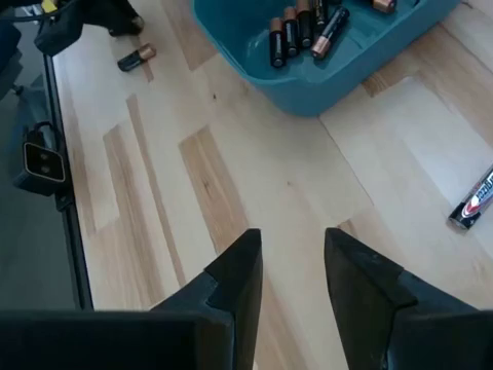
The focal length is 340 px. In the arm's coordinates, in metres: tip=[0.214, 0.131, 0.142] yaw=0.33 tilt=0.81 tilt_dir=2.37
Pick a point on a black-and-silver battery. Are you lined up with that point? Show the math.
Black-and-silver battery: at (482, 192)
Spot straight below the gripper: (364, 278)
Offset right in the image: about 0.080 m
Offset up in the image: about 0.050 m
Image right, in the arm's axes = (cos(yaw), sin(yaw)) = (cos(0.33), sin(0.33)) = (0.946, 0.324)
Image up, in the arm's axes = (-sin(yaw), cos(yaw)) = (-0.324, 0.946)
Move = offset right * image right + offset up * image up = 0.080 * (0.946, 0.324) + 0.050 * (-0.324, 0.946) = (0.059, 0.073) m
Target = tip + move = (0.214, 0.131) + (0.059, 0.073) = (0.273, 0.204) m
Length of the move = sqrt(0.059^2 + 0.073^2) = 0.094 m
Lined up (within 0.02 m)? 0.094 >= 0.02, so no
